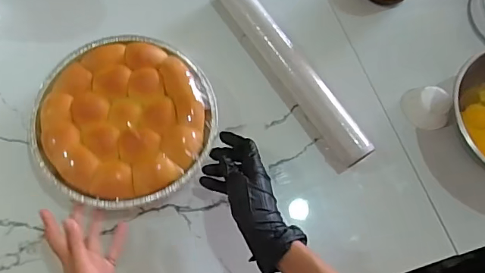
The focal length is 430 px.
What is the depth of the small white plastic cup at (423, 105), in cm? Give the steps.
Edges: (401, 108), (452, 108)
True span ~ 6.8 cm
Span in the image = 452 - 401 = 51 px
Depth = focal length * true span / span in the image = 430 * 6.8 / 51 = 57.3 cm
